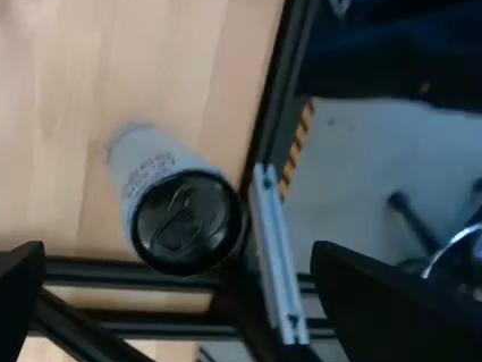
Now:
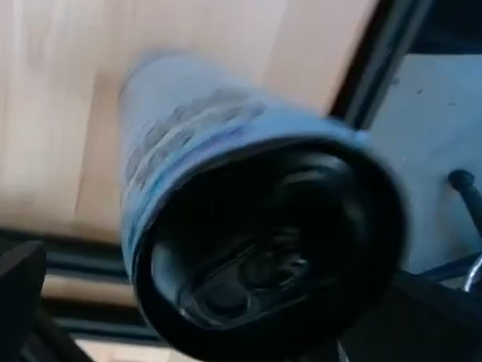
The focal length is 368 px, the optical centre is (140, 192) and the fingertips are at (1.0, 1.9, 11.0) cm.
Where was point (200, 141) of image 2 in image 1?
[150, 176]
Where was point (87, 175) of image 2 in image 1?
[85, 210]
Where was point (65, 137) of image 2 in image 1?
[69, 185]
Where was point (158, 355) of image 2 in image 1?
[148, 347]
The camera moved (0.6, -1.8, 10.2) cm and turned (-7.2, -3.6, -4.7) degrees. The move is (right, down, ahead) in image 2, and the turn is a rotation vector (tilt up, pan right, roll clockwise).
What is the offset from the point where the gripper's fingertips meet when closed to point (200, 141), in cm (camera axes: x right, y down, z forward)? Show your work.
In image 1: (150, 176)
Lens distortion: small
Corrected for the turn = (150, 176) rotated by (7.2, 3.6, 4.7) degrees = (177, 131)
Parallax in x = 177 - 200 = -23 px
Pixels from centre = 177 - 140 = 37 px
Depth = (focal length * move right - pixels from centre * move ahead) / parallax = (368 * 0.6 - 37 * 10.2) / (-23) = (220.8 - 377.4) / (-23) = -156.6 / (-23) = 6.8 cm
Right of the camera = (x - centre x) * depth / focal length = (200 - 140) * 6.8 / 368 = 1.1 cm
Down from the camera = (y - centre y) * depth / focal length = (141 - 192) * 6.8 / 368 = -0.9 cm
From the fingertips = (right, down, depth) - fingertips = (1.1, -0.9, 6.8) - (1.0, 1.9, 11.0) = (0.1, -2.8, -4.2) cm
Between the fingers? no
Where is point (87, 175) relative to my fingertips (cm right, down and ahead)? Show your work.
In image 1: (85, 210)
Lens distortion: small
Corrected for the turn = (85, 210) rotated by (7.2, 3.6, 4.7) degrees = (109, 160)
Parallax in x = 109 - 87 = 22 px
Pixels from centre = 109 - 140 = -31 px
Depth = (focal length * move right - pixels from centre * move ahead) / parallax = (368 * 0.6 - (-31) * 10.2) / 22 = (220.8 - (-316.2)) / 22 = 537 / 22 = 24.4 cm
Right of the camera = (x - centre x) * depth / focal length = (87 - 140) * 24.4 / 368 = -3.5 cm
Down from the camera = (y - centre y) * depth / focal length = (175 - 192) * 24.4 / 368 = -1.1 cm
From the fingertips = (right, down, depth) - fingertips = (-3.5, -1.1, 24.4) - (1.0, 1.9, 11.0) = (-4.5, -3.0, 13.4) cm
Between the fingers? no
